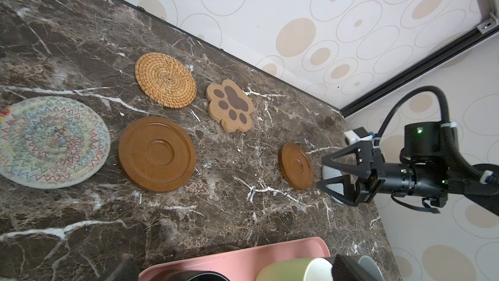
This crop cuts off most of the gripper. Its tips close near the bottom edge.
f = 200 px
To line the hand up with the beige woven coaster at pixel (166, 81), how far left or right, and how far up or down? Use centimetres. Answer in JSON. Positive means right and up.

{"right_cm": -11.7, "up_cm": 4.1}

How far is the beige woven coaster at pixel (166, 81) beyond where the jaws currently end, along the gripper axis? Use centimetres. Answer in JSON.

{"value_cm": 30.5}

